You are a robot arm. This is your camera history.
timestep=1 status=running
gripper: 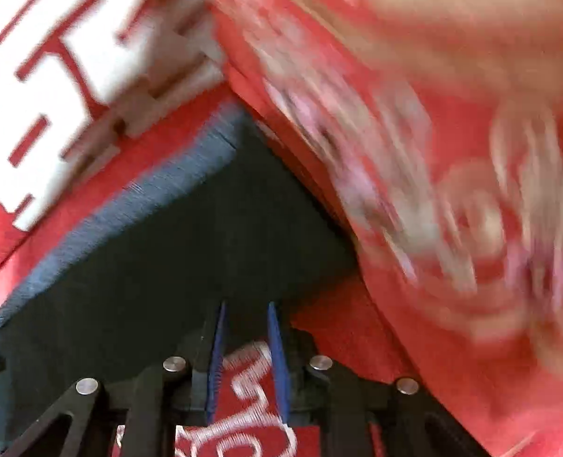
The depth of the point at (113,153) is 269 millimetres.
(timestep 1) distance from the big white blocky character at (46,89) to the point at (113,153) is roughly 107 millimetres
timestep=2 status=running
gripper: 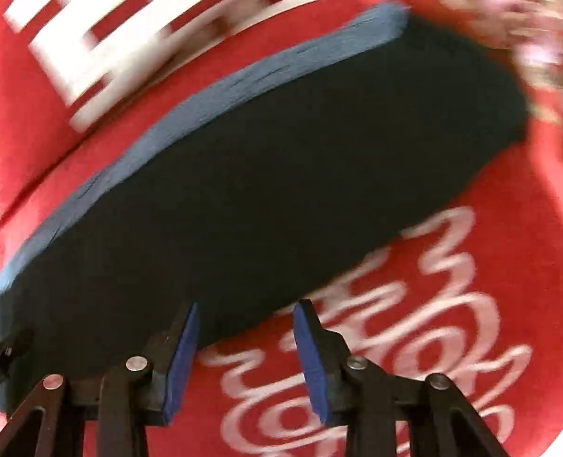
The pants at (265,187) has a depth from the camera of 170 millimetres.
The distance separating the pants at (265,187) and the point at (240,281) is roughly 56 millimetres.
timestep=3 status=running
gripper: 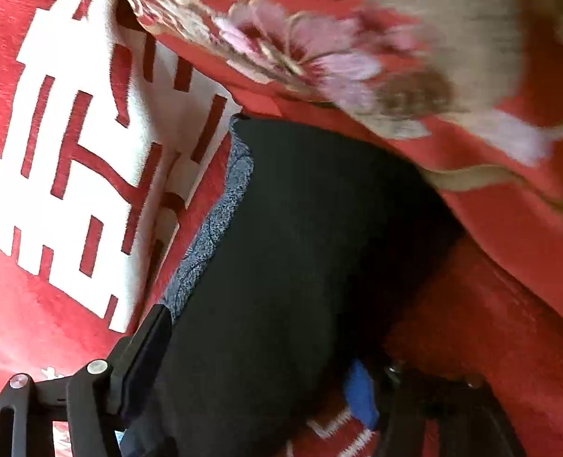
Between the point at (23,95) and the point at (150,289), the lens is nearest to the point at (23,95).
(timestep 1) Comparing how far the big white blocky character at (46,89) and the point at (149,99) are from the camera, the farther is the point at (149,99).
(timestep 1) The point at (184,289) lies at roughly 183 millimetres from the camera.
